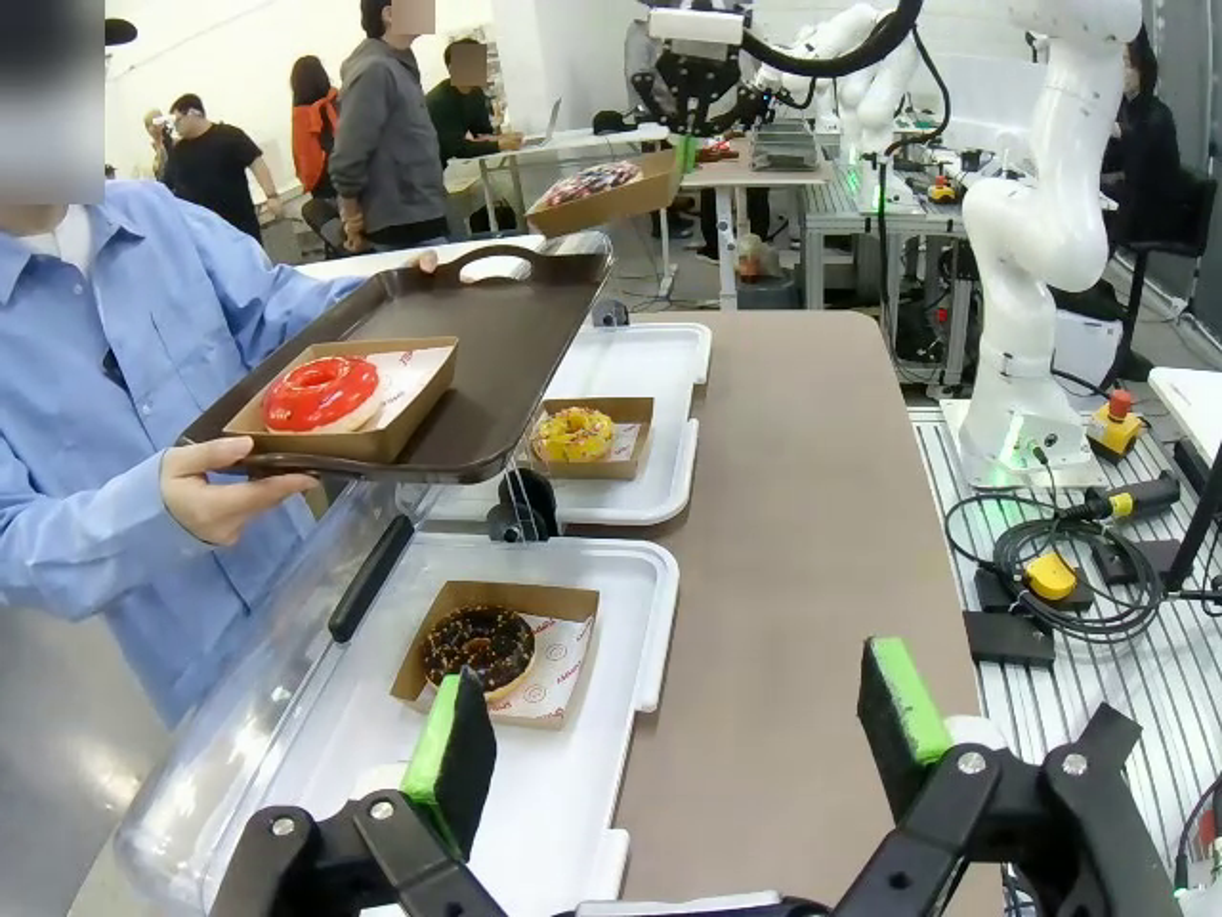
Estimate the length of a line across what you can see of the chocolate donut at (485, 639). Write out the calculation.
Actual size ≈ 9.0 cm
Opposite edges: (422, 650), (533, 650)
Size in pixels = 533 − 422 = 111 px
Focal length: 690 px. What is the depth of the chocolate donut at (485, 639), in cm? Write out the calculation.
Distance = focal length × actual size / size in pixels = 690 × 9.0 / 111 = 55.9 cm
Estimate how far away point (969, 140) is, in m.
2.120
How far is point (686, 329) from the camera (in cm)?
100.3
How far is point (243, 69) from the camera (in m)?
3.685
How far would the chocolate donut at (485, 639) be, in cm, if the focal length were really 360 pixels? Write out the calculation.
Distance = focal length × actual size / size in pixels = 360 × 9.0 / 111 = 29.2 cm
